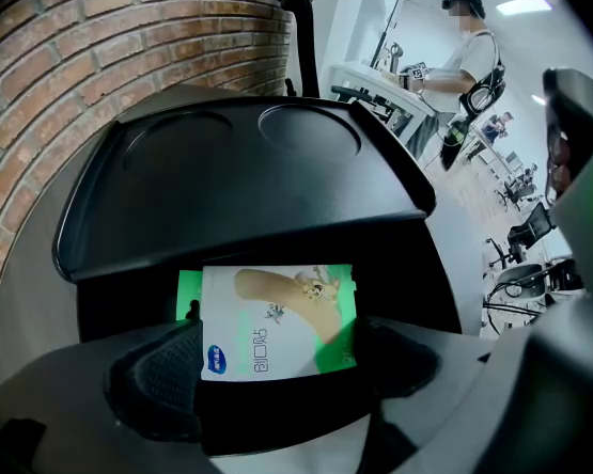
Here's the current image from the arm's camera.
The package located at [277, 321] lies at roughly 0.077 meters from the camera.
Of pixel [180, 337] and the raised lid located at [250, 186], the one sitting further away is the raised lid located at [250, 186].
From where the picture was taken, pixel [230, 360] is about 0.065 meters away.
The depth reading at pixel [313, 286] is 0.089 meters.
